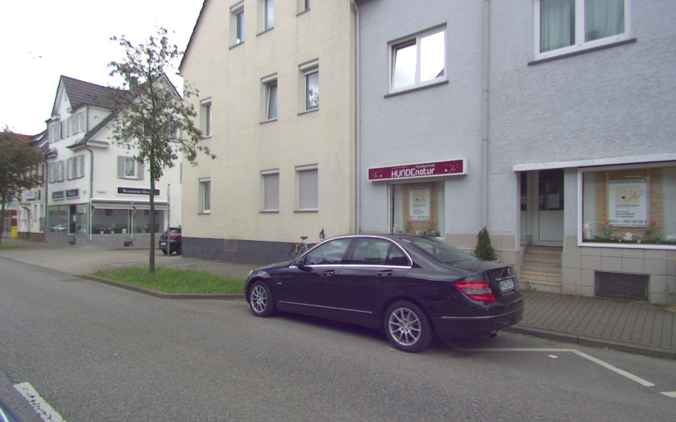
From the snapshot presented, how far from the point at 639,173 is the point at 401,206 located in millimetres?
4854

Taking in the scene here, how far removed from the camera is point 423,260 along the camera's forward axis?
4.96 m

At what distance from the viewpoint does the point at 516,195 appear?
849 centimetres

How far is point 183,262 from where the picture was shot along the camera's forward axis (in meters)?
13.2

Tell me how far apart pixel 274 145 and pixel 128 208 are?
17.2m

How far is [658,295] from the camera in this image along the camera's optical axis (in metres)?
7.04

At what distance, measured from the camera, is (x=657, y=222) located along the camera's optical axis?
731 centimetres

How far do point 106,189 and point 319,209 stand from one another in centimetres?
1894

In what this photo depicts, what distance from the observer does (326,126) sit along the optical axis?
37.1ft

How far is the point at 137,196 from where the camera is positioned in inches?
1011

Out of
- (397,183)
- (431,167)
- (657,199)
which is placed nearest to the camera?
(657,199)

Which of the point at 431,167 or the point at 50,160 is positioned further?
the point at 50,160

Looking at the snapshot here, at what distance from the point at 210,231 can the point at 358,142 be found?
23.4 feet

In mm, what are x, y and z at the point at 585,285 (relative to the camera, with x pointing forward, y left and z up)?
(7662, -4580, -1337)

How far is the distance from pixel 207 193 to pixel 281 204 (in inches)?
192

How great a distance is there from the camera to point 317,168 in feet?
38.6

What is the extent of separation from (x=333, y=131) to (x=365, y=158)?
3.98 feet

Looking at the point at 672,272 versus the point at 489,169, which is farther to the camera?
the point at 489,169

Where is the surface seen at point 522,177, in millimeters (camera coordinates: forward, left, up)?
(8694, -3902, 680)

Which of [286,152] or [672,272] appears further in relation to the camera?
[286,152]

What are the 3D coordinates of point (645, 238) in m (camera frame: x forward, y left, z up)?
(7.19, -5.29, -0.47)

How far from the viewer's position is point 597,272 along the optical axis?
7552 millimetres

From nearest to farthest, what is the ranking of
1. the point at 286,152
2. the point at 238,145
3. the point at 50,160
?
the point at 286,152 < the point at 238,145 < the point at 50,160
